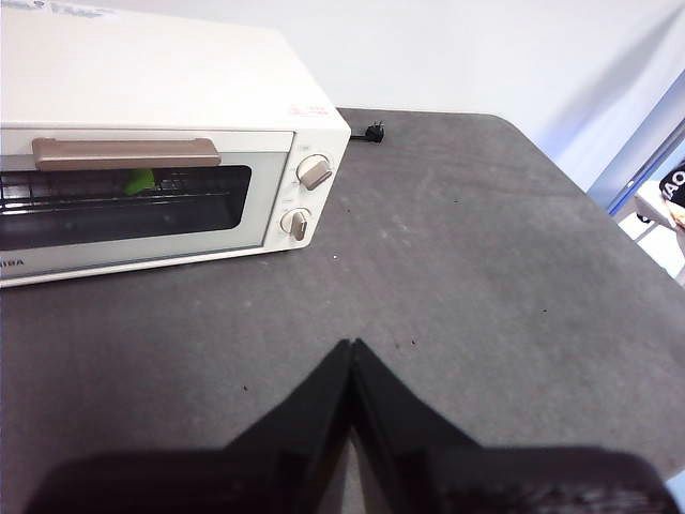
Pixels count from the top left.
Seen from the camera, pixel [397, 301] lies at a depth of 25.3 inches.
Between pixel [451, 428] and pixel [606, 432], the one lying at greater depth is pixel [606, 432].
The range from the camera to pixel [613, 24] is 44.9 inches.
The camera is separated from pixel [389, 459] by 3.0 inches.
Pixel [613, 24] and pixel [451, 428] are 52.9 inches apart.
